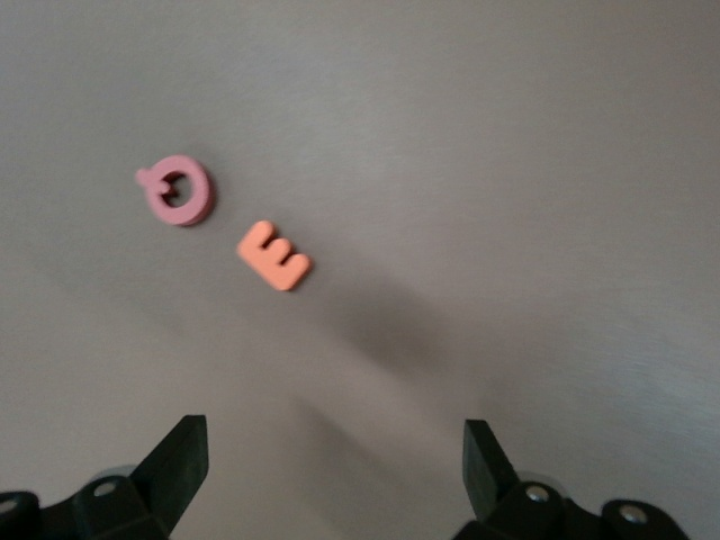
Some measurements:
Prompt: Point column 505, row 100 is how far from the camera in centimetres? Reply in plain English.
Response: 19.1 centimetres or so.

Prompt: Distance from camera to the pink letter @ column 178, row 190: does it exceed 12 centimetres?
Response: yes

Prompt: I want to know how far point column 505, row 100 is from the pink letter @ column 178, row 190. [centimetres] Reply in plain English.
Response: Roughly 16.3 centimetres.

